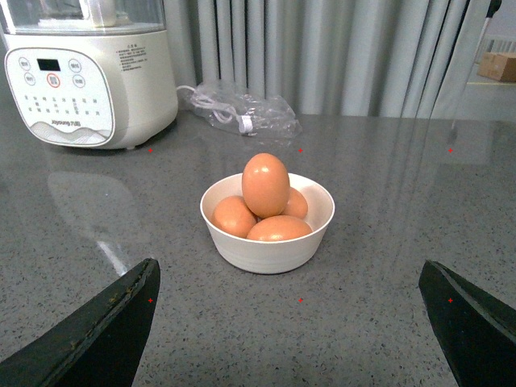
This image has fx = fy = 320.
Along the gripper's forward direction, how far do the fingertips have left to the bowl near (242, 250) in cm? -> 12.1 cm.
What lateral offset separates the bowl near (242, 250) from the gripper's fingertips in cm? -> 2.1 cm to the left.
